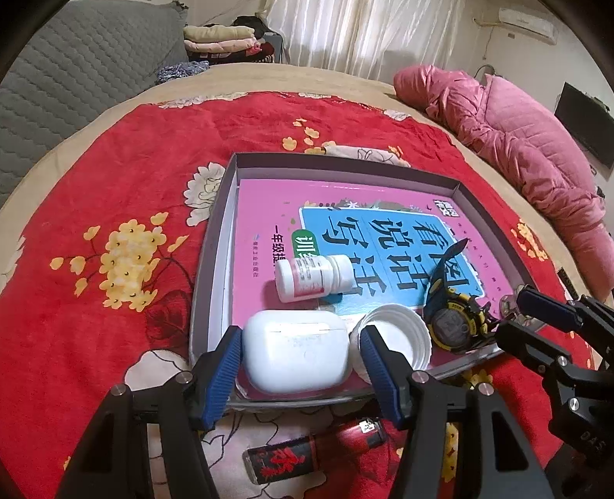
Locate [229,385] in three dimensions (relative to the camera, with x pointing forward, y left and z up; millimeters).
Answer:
(82, 32, -55)

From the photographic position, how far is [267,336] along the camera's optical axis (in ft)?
0.32

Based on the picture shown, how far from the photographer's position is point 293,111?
1.323ft

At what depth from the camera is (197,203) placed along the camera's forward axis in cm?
20.6

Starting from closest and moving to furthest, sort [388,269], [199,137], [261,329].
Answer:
[261,329] < [388,269] < [199,137]

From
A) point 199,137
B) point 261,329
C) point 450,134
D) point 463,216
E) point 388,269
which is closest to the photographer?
point 261,329

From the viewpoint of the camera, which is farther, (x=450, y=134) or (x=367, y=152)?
(x=450, y=134)

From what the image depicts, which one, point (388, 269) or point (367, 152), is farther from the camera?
point (367, 152)

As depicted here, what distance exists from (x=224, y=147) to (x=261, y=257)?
0.18 meters

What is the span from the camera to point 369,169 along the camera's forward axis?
0.26 meters

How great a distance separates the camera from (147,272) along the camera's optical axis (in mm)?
157

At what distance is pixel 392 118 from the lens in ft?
1.72

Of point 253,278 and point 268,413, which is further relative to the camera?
point 253,278

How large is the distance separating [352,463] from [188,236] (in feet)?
0.67

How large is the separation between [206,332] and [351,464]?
11.5 centimetres

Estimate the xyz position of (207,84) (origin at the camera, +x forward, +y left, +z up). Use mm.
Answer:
(607, 325, 557)

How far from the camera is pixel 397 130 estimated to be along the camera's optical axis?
463mm

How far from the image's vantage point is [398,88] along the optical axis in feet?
2.75

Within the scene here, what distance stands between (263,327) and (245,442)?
0.07 m

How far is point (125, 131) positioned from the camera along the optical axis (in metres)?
0.31

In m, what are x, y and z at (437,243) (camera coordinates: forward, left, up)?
(0.218, -0.133, 0.008)

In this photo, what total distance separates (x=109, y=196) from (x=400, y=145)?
0.46m

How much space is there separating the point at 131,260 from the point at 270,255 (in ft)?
0.39
